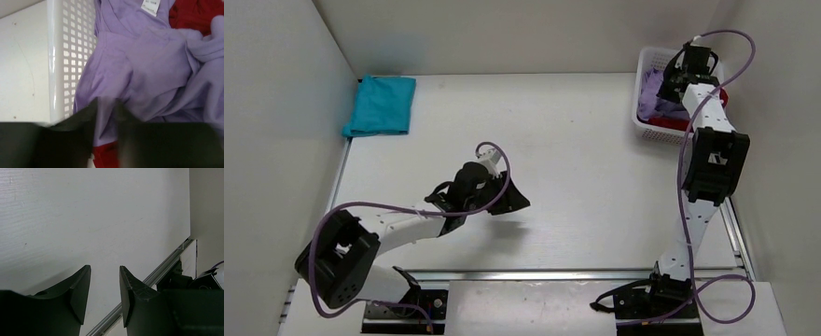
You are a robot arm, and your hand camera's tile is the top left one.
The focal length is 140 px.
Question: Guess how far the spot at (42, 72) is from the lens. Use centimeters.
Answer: That's 29.0 centimeters.

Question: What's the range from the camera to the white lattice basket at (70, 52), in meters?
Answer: 0.183 meters from the camera.

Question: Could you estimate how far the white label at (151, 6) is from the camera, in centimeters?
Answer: 20.0 centimeters from the camera.

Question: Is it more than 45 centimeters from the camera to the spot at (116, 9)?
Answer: No

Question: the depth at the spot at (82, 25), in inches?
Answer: The camera is 8.0 inches from the spot at (82, 25).

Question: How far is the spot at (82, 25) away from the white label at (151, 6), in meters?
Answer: The distance is about 0.106 meters.

